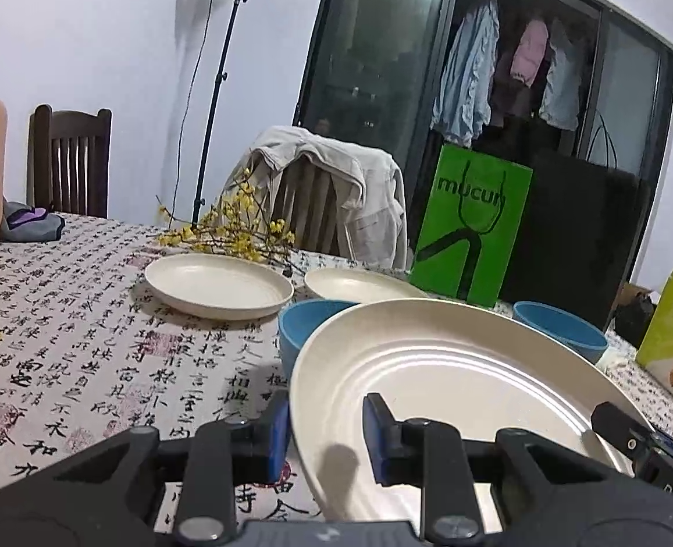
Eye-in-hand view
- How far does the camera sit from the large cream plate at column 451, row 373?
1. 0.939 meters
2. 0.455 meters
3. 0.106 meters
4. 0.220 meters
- 4
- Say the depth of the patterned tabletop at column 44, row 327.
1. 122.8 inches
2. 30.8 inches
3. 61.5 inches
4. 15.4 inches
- 4
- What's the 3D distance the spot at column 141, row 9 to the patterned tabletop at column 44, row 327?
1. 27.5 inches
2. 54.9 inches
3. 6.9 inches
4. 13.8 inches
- 2
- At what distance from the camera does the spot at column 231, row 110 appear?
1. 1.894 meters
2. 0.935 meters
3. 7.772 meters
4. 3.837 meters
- 1
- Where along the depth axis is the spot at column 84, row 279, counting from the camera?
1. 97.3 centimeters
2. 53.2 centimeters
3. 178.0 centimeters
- 2
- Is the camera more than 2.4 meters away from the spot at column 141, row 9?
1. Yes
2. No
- 2
